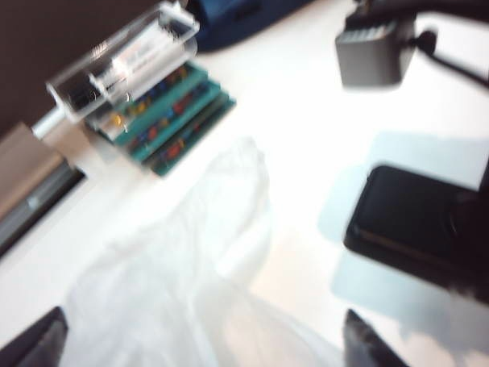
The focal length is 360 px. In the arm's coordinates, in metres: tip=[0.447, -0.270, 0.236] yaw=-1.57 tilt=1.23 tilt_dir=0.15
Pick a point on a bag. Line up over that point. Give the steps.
Bag: pixel (207, 302)
Going straight down, the gripper lands: below the picture
Offset right in the picture ≈ -0.090 m
Offset up in the picture ≈ 0.076 m
Picture right, in the arm's axes = (cos(yaw), sin(yaw)) = (cos(-1.57), sin(-1.57)) = (0.001, -1.000)
Picture up, in the arm's axes = (-sin(yaw), cos(yaw)) = (1.000, 0.001)
Move = offset right × picture right + offset up × picture up = -0.090 × (0.001, -1.000) + 0.076 × (1.000, 0.001) = (0.076, 0.090) m
Goal = tip + move = (0.447, -0.270) + (0.076, 0.090) = (0.523, -0.180) m
Length of the move = √(0.076² + 0.090²) = 0.118 m
Lined up already (within 0.02 m)? 0.118 ≥ 0.02, so no
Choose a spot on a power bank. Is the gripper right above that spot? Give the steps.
Power bank: pixel (412, 222)
Going straight down, the gripper lands: below the picture
Offset right in the picture ≈ 0.065 m
Offset up in the picture ≈ 0.067 m
Picture right, in the arm's axes = (cos(yaw), sin(yaw)) = (cos(-1.57), sin(-1.57)) = (0.001, -1.000)
Picture up, in the arm's axes = (-sin(yaw), cos(yaw)) = (1.000, 0.001)
Move = offset right × picture right + offset up × picture up = 0.065 × (0.001, -1.000) + 0.067 × (1.000, 0.001) = (0.067, -0.065) m
Goal = tip + move = (0.447, -0.270) + (0.067, -0.065) = (0.514, -0.335) m
Length of the move = √(0.067² + (-0.065)²) = 0.093 m
Lined up (within 0.02 m)? 0.093 ≥ 0.02, so no
